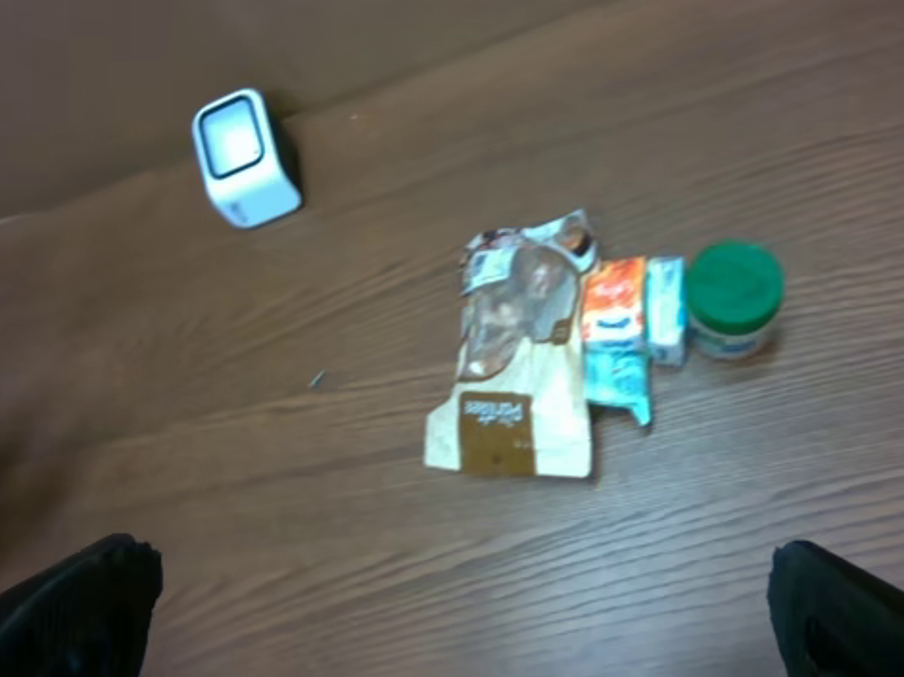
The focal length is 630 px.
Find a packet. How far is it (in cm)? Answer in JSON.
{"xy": [507, 428], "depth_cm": 49.5}
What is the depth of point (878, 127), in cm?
53.2
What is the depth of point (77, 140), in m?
0.800
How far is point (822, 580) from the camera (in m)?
0.083
